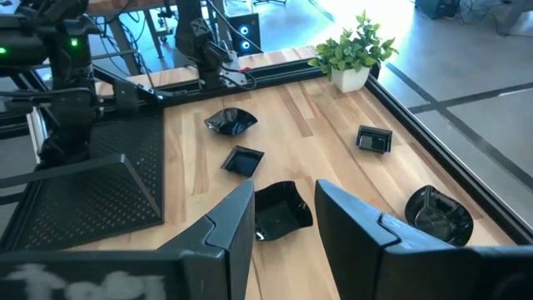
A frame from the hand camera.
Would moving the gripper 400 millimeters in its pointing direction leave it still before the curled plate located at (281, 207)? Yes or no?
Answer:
No.
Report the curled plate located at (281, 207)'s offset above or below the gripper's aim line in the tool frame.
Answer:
186 millimeters down.
